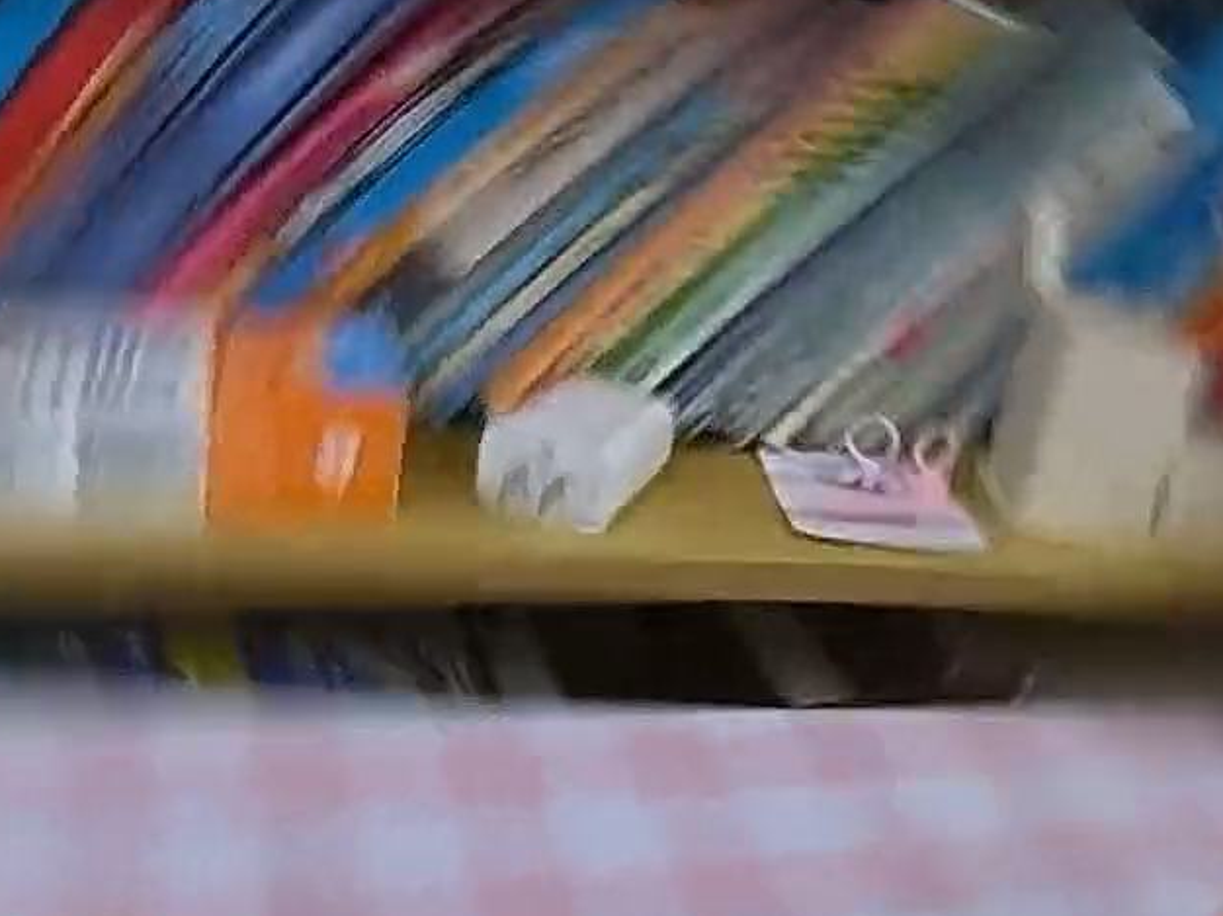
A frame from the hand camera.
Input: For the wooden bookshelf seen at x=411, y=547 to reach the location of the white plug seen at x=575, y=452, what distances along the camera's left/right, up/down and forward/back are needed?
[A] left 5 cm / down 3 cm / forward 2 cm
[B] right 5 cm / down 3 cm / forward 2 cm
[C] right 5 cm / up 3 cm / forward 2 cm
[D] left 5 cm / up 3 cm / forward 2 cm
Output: C
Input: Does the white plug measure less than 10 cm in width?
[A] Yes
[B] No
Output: A
